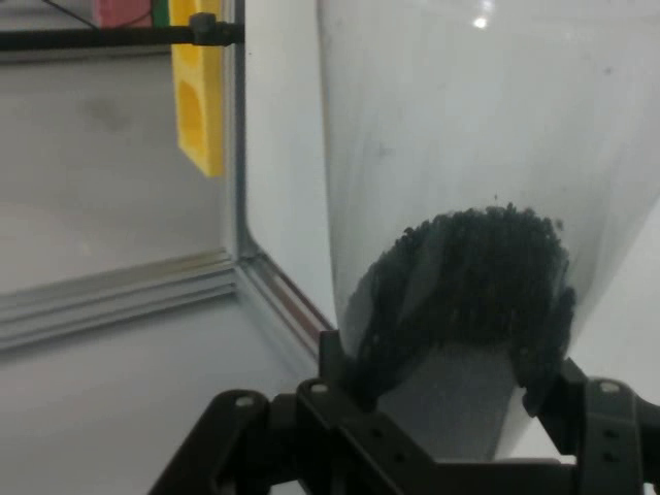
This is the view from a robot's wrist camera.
[request] Of the two, the spot at (299,180) and the spot at (30,15), which is closest to the camera?
[reply] spot at (299,180)
[request] Of the two, the spot at (6,443) and the spot at (365,457), which is closest to the camera?
[reply] spot at (365,457)
[request] Of the two, the spot at (98,332) and the spot at (11,421), which is closest to the camera?
[reply] spot at (11,421)
[request] Tell me the distance from the viewpoint to the spot at (281,41). Use centimeters. Just the number.
[reply] 65.7
[request] Please estimate how far the spot at (299,180) lies from the spot at (281,41). Use centimeters. Just the number.
[reply] 14.7
